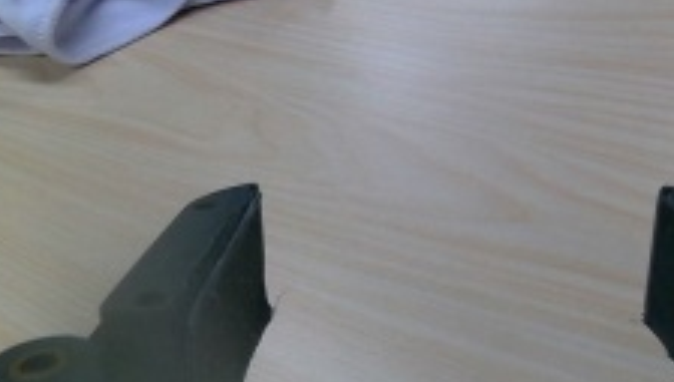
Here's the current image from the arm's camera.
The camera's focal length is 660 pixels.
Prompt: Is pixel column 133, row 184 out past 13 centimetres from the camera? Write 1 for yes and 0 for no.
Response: 1

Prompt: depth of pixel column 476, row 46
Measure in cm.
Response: It's 26.9 centimetres away.

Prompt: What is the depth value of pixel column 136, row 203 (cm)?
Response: 24.5 centimetres from the camera.

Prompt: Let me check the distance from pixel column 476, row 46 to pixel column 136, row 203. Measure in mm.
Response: 148 millimetres

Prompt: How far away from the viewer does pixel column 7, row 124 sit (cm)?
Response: 30.6 centimetres, roughly.

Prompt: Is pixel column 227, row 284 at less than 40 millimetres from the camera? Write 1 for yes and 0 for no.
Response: 0

